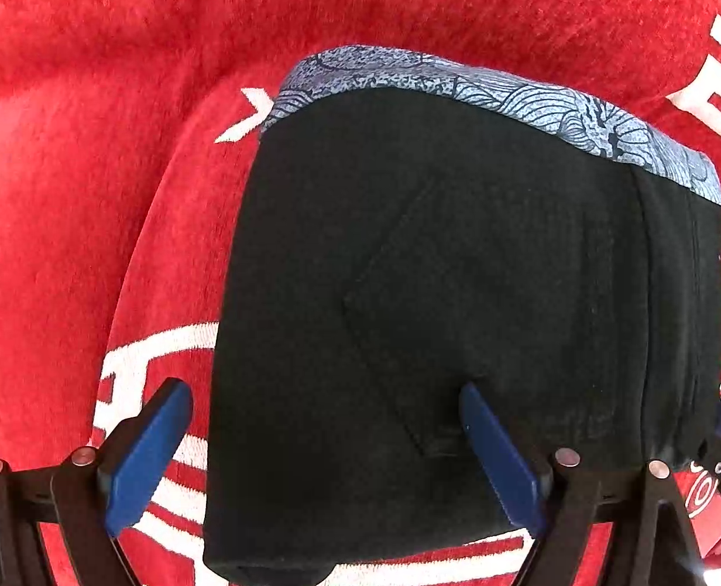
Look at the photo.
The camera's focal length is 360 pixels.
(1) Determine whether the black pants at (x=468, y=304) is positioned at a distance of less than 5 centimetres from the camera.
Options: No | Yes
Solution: No
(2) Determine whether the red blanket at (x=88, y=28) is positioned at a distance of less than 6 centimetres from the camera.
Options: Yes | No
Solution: No
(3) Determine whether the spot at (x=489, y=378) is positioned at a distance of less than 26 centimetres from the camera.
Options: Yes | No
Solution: Yes
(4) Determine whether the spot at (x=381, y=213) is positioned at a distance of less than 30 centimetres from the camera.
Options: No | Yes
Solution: Yes
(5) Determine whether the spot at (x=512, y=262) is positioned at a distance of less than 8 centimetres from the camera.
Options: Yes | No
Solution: No
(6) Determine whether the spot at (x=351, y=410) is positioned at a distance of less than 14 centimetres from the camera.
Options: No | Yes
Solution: Yes
